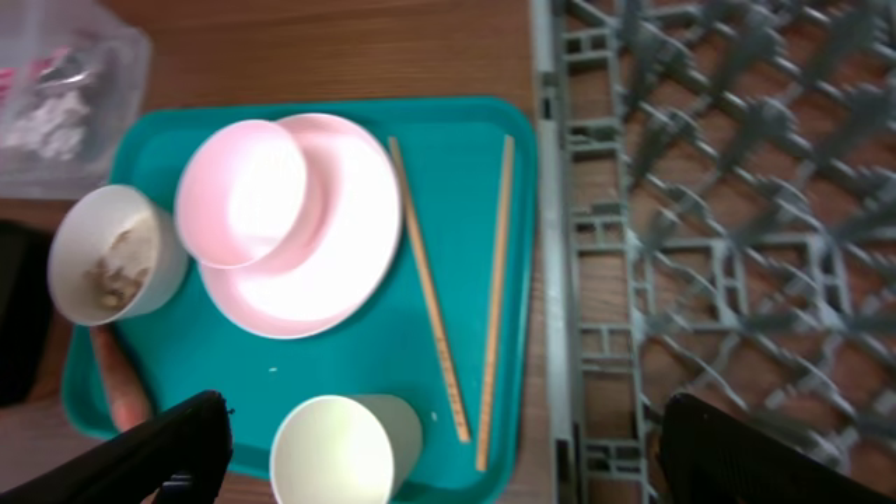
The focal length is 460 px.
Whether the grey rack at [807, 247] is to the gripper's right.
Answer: Yes
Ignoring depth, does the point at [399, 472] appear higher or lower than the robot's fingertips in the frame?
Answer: Lower
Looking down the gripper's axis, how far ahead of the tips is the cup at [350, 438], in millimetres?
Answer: About 126 millimetres
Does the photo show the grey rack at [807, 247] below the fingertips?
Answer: No
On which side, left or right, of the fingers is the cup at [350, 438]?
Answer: Left
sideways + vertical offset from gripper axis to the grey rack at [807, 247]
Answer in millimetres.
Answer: Right by 218 millimetres / down by 40 millimetres
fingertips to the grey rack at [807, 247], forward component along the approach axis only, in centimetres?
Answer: About 17.7 centimetres
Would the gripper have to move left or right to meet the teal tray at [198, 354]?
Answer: Left
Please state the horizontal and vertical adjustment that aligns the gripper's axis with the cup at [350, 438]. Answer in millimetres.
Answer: Left by 56 millimetres / down by 142 millimetres
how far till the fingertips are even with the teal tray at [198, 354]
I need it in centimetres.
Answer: About 24.6 centimetres
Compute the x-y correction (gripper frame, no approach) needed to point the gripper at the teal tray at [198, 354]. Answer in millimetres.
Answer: Left by 215 millimetres / down by 175 millimetres
